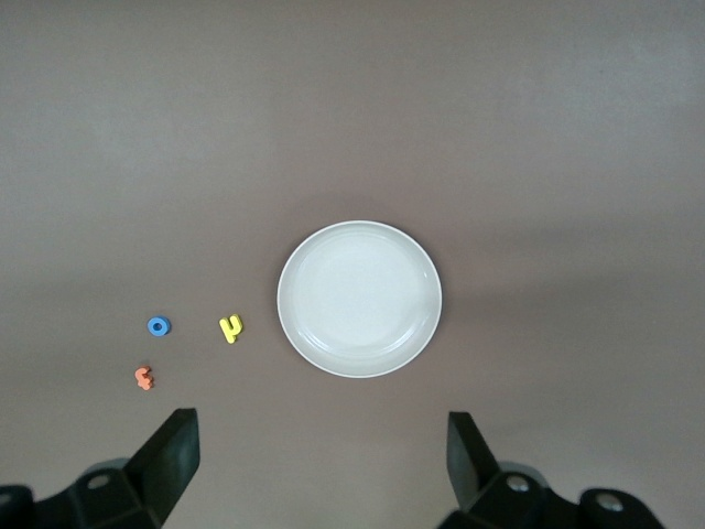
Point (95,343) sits 22 in from the camera.
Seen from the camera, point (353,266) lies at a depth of 21 in.
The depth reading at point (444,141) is 19 in.
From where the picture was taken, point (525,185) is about 20 in away.
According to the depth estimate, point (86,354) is 22 in from the camera.
